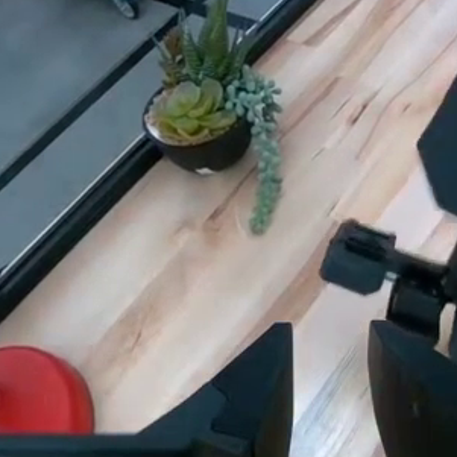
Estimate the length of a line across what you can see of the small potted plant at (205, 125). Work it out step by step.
Physical size ≈ 12.1 cm
Edge pixels: (159, 148), (278, 91)
Size in the image = √((278 - 159)² + (148 - 91)²) = 132 px
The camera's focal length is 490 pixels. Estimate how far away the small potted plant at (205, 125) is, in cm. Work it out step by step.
Distance from the camera = focal length · physical size / size in the image = 490 · 12.1 / 132 = 44.9 cm
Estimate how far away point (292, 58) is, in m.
0.53
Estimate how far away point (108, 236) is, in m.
0.46
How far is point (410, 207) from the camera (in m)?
0.41
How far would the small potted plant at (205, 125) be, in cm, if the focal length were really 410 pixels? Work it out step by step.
Distance from the camera = focal length · physical size / size in the image = 410 · 12.1 / 132 = 37.6 cm
